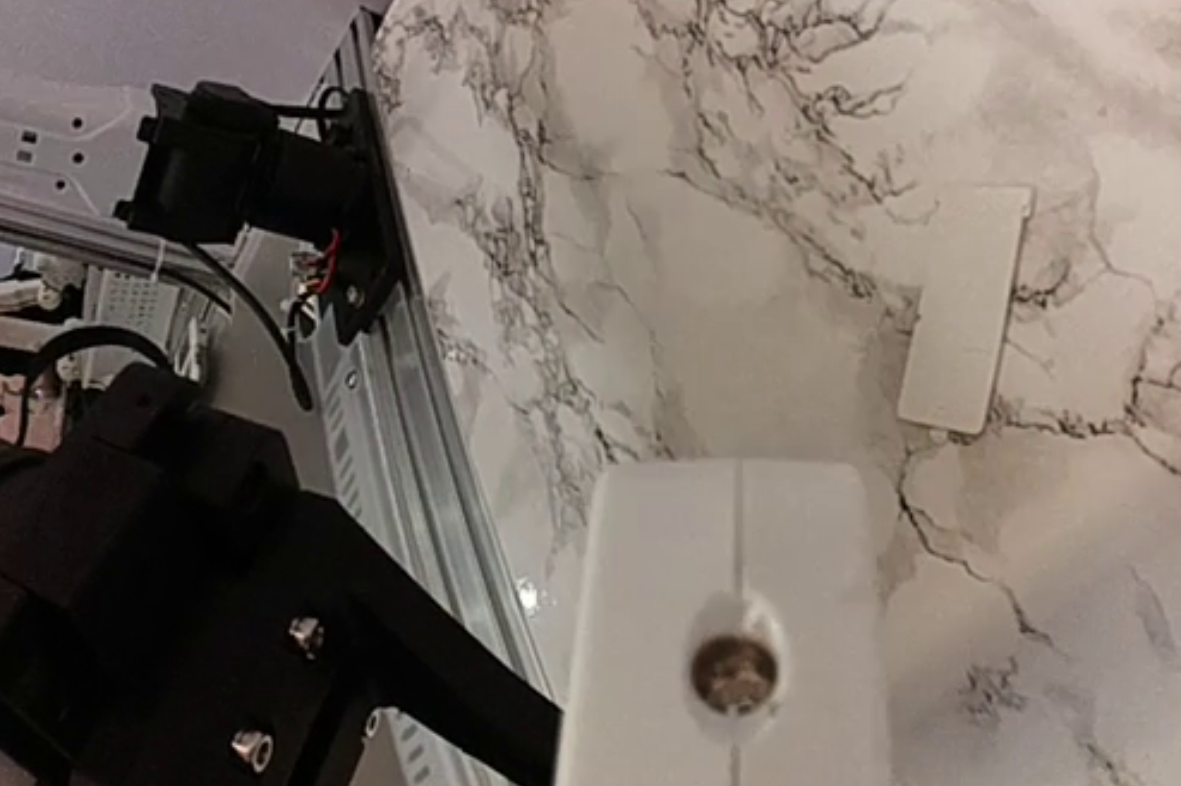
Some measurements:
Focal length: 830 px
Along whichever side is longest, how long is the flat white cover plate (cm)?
6.3 cm

